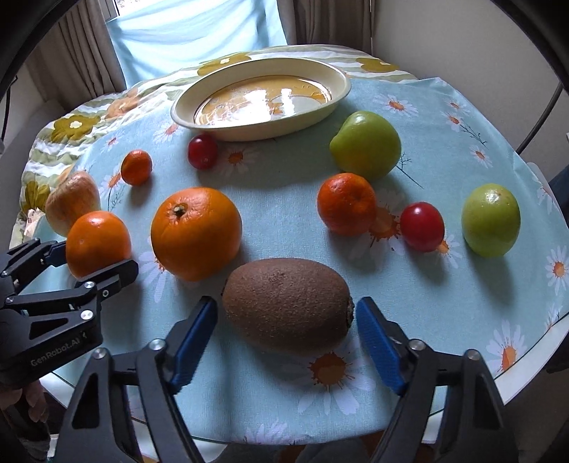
### If a push sent the orange @ (196, 227) sliding away from the green apple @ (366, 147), which direction would it head from the camera's viewpoint, right or left?
left

### If a divider were set up midway between the orange @ (196, 227) and the green apple, which compartment would the orange @ (196, 227) end up in, from the camera's view: left or right?
left

